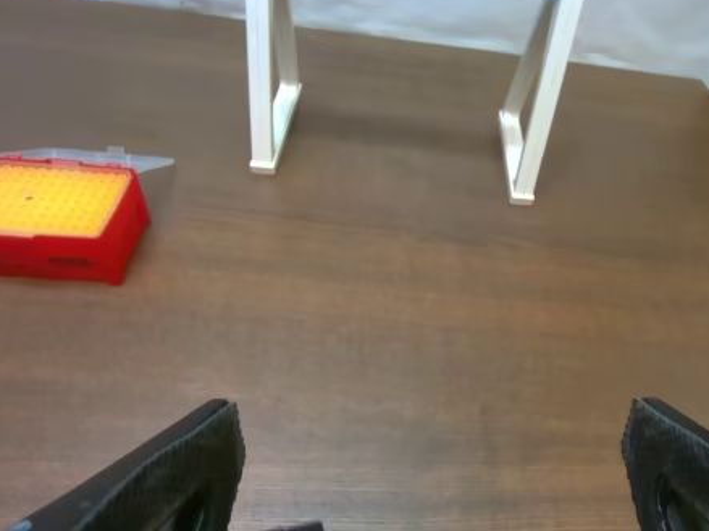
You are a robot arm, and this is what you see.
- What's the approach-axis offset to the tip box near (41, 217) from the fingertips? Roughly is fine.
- roughly 29 centimetres
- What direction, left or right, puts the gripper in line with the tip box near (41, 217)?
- left
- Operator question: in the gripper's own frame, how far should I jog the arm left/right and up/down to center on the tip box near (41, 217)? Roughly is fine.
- left by 31 centimetres / down by 10 centimetres
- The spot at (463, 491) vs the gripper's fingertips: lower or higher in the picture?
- lower
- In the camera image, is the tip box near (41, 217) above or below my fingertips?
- above
